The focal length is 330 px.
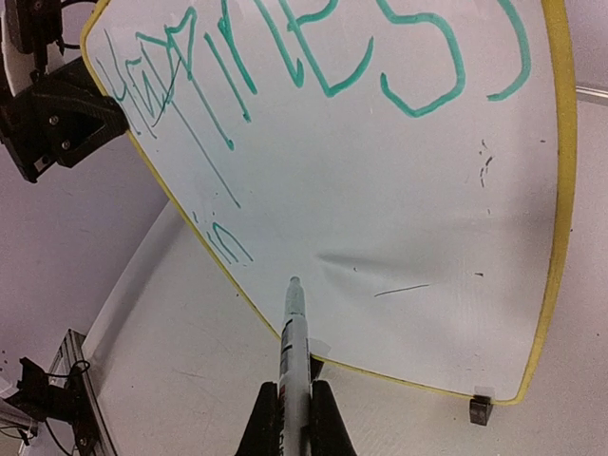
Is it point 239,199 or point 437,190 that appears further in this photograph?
point 239,199

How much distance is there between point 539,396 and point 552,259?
0.17 meters

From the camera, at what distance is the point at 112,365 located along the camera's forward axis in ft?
1.58

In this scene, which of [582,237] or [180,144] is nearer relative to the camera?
[180,144]

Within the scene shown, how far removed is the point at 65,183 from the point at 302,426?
0.64 m

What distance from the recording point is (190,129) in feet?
0.48

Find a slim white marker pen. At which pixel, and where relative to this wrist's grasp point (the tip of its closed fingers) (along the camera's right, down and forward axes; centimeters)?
[293, 328], offset (-0.4, -1.3, 2.9)

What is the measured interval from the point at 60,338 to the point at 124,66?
0.71 metres

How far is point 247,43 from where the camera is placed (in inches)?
3.92

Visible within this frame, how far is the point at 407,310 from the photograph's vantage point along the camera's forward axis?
0.520ft

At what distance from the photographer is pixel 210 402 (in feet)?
1.10

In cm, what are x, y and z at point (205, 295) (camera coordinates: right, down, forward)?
(-12.7, 9.3, 43.7)

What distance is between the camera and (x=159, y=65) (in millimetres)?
126

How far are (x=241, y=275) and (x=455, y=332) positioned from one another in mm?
149

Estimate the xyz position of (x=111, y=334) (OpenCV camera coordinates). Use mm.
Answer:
(-352, 201, 533)

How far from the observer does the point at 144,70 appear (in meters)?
0.13

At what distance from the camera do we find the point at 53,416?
0.39m

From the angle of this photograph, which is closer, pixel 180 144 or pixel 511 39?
pixel 511 39
